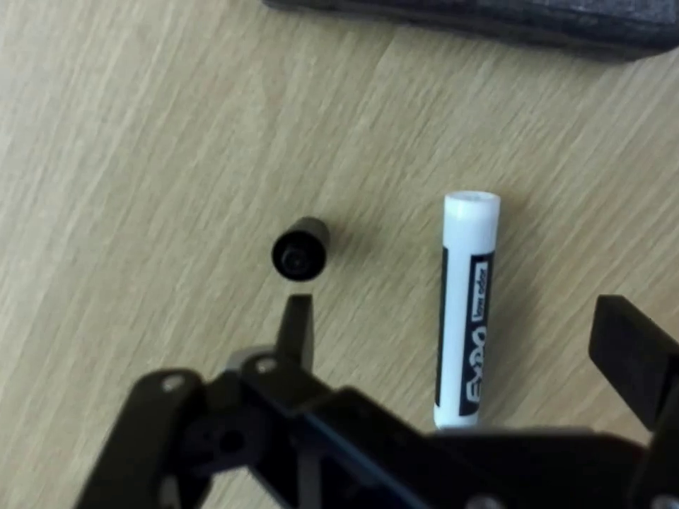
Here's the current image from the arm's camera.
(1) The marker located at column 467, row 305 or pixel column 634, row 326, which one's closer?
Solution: pixel column 634, row 326
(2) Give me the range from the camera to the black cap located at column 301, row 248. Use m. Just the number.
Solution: 0.176
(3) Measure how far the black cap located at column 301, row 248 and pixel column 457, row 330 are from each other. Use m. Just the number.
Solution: 0.065
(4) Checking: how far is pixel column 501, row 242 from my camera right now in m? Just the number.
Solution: 0.197
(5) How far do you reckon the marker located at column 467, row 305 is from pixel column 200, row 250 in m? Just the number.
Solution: 0.108
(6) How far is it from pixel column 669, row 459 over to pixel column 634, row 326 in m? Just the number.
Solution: 0.064
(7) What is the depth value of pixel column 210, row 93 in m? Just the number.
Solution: 0.194
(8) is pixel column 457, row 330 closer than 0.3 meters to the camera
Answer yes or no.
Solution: yes
